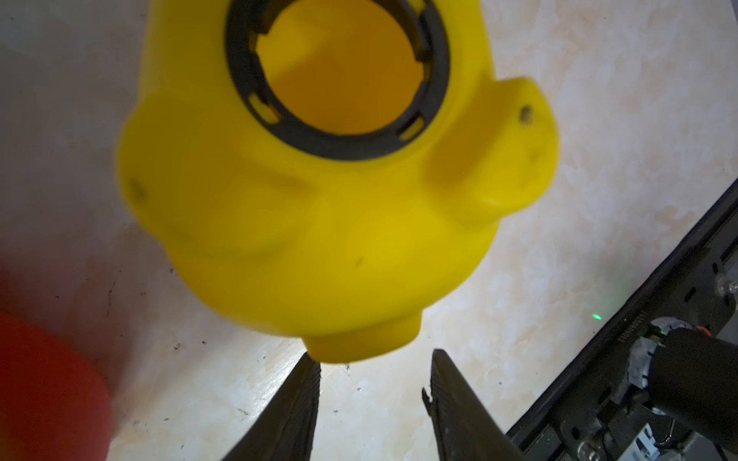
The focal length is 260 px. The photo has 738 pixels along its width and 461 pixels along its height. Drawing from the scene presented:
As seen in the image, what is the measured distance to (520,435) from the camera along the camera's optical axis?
0.635 ft

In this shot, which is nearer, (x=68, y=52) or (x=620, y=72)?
(x=68, y=52)

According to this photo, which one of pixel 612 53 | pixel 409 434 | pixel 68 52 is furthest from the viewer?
pixel 612 53

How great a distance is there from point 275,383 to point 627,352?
26.2 cm

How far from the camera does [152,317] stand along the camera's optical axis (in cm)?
12.8

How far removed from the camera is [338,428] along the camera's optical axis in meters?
0.158

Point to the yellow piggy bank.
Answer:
(318, 239)

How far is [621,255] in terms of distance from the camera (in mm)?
210

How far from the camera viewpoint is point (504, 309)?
7.22 inches

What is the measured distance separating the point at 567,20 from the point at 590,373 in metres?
0.247

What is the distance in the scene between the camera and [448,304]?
0.171 meters

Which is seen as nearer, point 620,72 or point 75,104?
point 75,104

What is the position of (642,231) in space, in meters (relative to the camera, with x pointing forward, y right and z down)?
(0.214, 0.225, 0.008)

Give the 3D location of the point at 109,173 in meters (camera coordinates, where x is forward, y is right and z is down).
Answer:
(0.119, -0.121, -0.021)

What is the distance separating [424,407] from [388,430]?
0.088 ft

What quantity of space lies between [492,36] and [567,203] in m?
0.122

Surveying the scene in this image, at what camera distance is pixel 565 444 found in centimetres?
19.4

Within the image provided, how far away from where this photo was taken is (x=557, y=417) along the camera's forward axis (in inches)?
7.67
